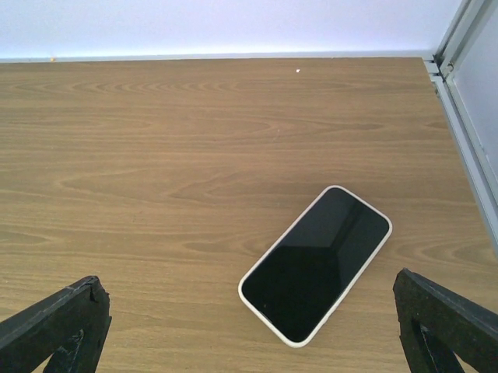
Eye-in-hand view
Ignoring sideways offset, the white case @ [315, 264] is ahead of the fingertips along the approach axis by 14.5 centimetres.
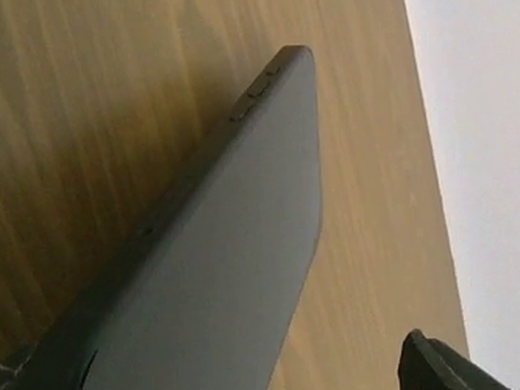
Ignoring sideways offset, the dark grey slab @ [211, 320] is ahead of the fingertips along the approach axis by 2.5 centimetres.
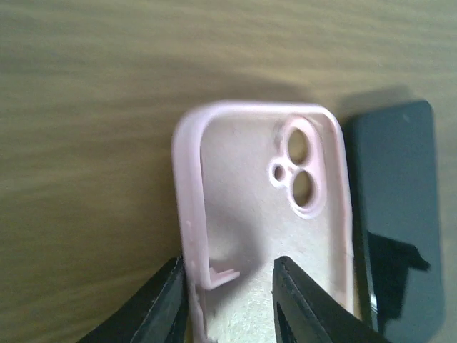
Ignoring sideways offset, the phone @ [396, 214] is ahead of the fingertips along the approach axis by 5.1 centimetres.
